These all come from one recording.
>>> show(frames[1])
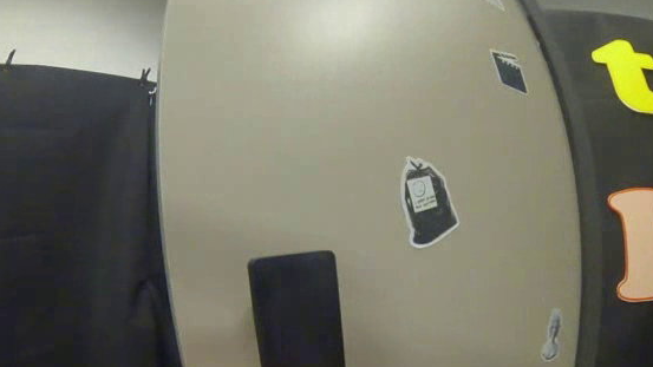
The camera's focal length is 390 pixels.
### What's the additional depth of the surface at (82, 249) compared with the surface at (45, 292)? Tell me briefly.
Approximately 16.0 centimetres.

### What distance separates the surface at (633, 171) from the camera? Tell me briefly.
Somewhere near 63.6 centimetres.

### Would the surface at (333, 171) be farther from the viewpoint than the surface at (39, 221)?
no

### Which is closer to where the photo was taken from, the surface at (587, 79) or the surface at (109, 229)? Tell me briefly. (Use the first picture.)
The surface at (587, 79), by the look of it.

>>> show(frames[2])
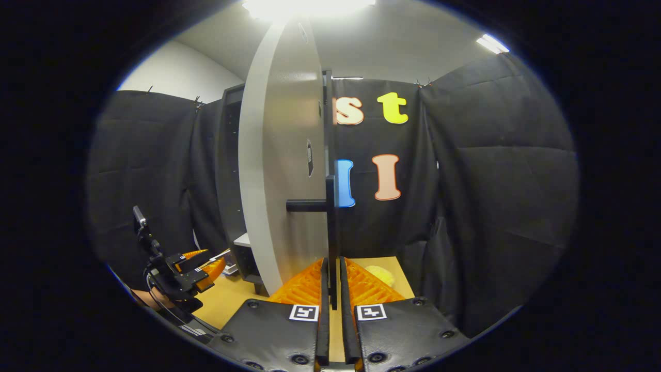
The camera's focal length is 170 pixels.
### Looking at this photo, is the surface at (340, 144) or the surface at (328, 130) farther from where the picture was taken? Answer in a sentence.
My answer is the surface at (340, 144).

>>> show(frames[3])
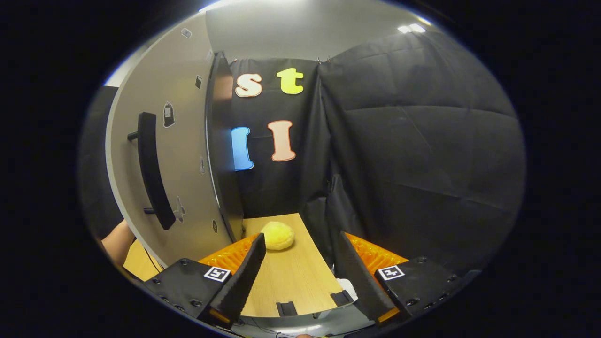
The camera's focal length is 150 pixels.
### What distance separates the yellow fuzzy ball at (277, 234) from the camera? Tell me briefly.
52.0 centimetres from the camera.

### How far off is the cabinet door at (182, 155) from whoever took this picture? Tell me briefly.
21.1 centimetres or so.

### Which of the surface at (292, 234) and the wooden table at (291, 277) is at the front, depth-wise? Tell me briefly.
The wooden table at (291, 277), it seems.

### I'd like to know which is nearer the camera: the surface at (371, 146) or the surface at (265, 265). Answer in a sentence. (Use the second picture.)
The surface at (265, 265) is nearer.

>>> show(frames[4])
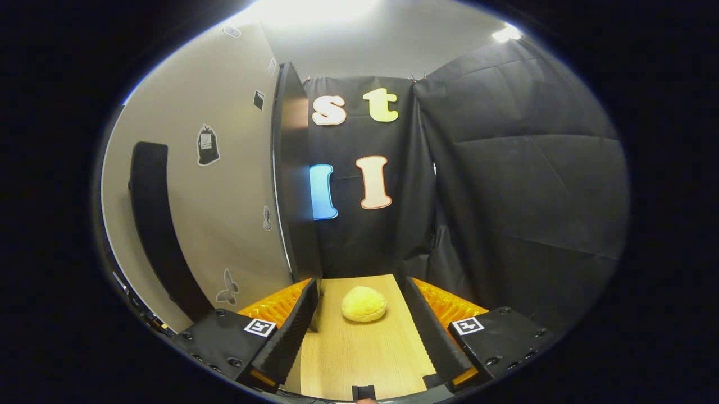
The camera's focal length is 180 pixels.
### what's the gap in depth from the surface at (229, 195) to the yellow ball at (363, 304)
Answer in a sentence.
That's about 26.7 centimetres.

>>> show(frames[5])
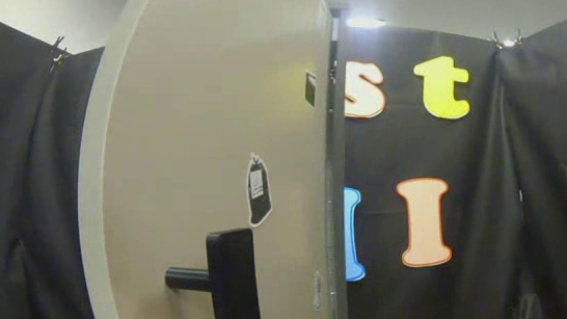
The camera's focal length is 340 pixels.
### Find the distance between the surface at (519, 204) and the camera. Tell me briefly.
About 71.7 centimetres.

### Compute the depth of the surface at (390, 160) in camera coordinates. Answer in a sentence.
That's 86.3 centimetres.

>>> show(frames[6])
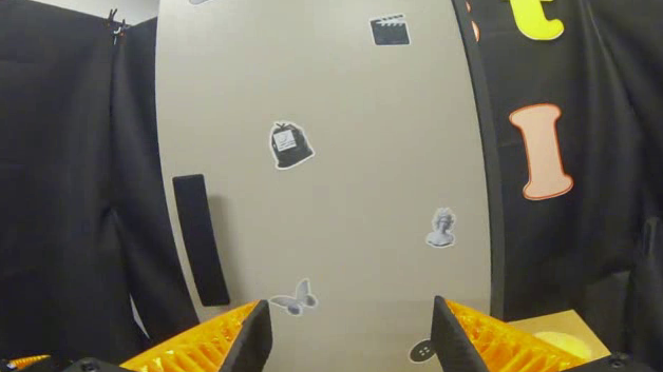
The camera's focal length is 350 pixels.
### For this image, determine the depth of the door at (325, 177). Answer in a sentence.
That's 33.1 centimetres.

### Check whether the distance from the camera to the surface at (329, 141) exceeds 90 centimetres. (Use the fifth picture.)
no

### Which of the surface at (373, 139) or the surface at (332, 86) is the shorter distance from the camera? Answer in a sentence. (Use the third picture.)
I'd say the surface at (373, 139).

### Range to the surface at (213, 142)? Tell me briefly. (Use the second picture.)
Roughly 105.7 centimetres.

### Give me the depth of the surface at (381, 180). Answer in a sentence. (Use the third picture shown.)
It's about 54.5 centimetres away.

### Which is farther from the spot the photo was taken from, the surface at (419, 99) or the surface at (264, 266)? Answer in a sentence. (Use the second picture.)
That's the surface at (419, 99).

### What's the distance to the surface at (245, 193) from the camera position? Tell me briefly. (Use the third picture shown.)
Somewhere near 82.8 centimetres.

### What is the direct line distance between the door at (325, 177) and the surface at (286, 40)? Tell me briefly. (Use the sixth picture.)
Roughly 16.3 centimetres in a straight line.

